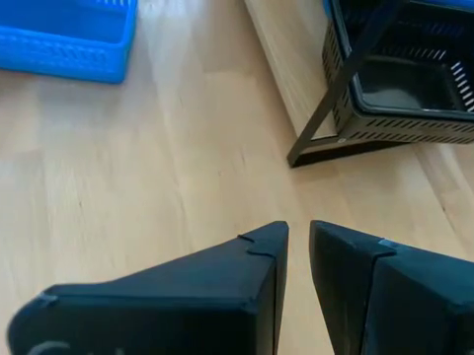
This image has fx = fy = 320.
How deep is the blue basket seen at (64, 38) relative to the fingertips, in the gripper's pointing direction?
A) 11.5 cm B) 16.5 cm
B

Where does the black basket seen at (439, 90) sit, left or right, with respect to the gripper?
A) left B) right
B

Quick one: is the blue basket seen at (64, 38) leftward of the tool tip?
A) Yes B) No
A

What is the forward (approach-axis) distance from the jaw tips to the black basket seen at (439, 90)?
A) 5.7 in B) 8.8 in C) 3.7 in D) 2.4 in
B

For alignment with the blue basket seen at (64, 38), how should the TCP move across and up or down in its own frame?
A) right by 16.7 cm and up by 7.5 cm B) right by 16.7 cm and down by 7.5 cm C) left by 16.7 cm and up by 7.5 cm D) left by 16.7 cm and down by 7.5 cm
C

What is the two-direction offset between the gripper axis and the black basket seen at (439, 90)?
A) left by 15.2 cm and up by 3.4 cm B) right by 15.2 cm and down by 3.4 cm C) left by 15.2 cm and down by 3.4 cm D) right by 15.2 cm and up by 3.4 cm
D

